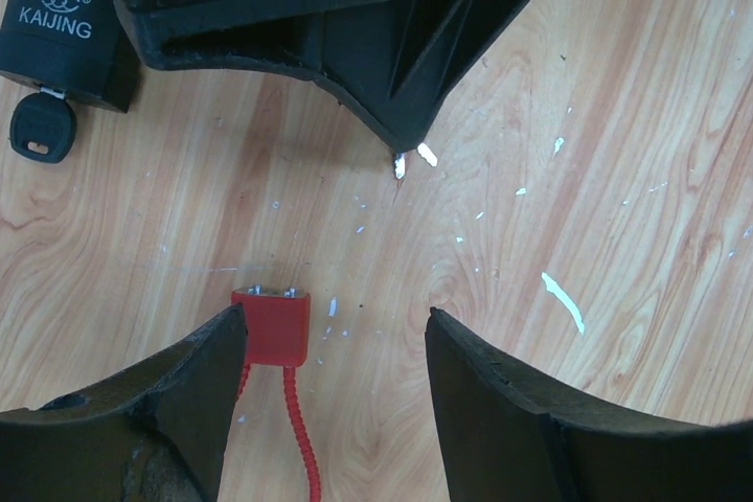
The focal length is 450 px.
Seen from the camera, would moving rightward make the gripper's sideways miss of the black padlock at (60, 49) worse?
yes
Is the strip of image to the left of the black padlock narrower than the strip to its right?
yes
